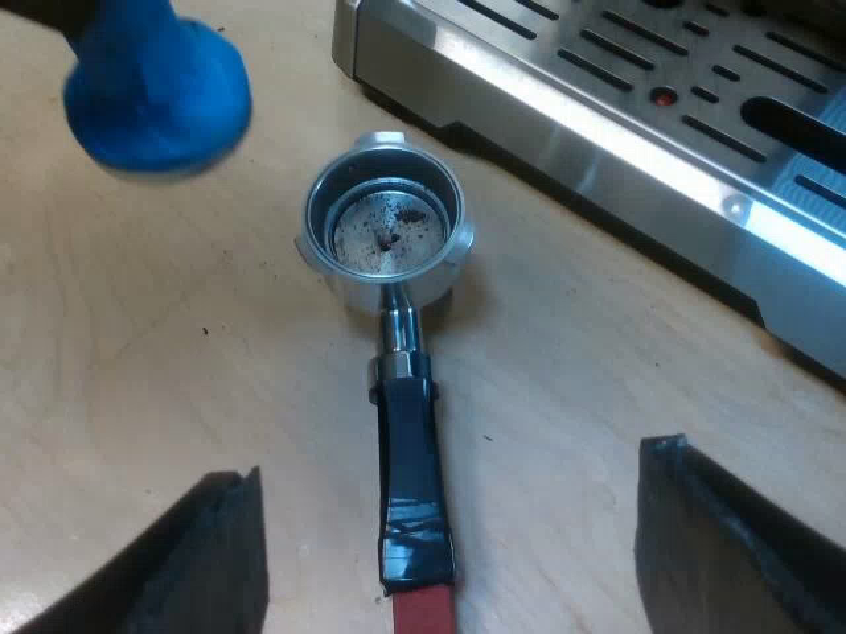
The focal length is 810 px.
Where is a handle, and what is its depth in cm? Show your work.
Position in the image: (415, 538)
Edges: (400, 377), (419, 586)
Span in pixels = sqrt((419 - 400)^2 + (586 - 377)^2) = 210 px
Physical span ≈ 7.1 cm
Distance from the camera = focal length * physical span / span in pixels = 810 * 7.1 / 210 = 27.4 cm
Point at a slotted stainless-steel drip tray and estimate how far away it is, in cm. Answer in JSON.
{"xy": [689, 115], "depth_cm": 31.9}
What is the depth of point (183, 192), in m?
0.386
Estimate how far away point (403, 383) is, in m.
0.288
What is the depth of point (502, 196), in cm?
37.6
